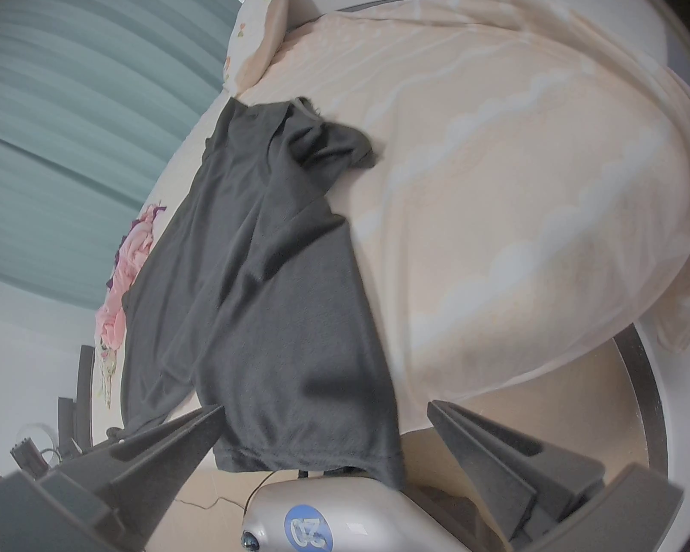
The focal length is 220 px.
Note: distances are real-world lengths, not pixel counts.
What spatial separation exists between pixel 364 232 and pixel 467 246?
0.182 feet

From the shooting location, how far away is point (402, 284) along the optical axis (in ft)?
0.354

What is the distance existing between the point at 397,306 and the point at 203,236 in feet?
0.838

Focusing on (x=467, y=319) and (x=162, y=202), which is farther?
(x=162, y=202)

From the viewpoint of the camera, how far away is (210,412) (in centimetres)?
7.0

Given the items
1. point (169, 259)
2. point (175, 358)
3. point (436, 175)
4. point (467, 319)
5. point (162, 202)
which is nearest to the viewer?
point (467, 319)

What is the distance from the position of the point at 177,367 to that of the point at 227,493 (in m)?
0.895

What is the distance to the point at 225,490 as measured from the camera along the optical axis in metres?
0.572

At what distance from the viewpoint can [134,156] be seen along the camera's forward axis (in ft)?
3.389

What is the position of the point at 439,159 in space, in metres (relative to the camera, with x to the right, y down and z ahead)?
(0.055, -0.067, 0.117)

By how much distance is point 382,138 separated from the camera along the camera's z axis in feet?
0.478

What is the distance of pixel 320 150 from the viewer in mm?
154

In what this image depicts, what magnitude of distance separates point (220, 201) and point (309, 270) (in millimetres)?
209

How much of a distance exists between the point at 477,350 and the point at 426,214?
7.0 centimetres

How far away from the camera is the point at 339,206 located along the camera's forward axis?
0.488ft

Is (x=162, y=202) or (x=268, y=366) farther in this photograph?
(x=162, y=202)

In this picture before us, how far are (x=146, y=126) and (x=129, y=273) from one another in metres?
1.269

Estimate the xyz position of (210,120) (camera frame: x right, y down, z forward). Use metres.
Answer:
(-0.446, -0.555, 0.603)

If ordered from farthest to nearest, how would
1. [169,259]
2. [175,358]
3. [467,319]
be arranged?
1. [169,259]
2. [175,358]
3. [467,319]

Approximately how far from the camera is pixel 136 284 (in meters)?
0.368

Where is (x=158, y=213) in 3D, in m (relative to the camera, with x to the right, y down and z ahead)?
(-0.564, -0.208, 0.535)

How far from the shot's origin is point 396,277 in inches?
4.34

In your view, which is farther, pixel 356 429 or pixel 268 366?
pixel 268 366
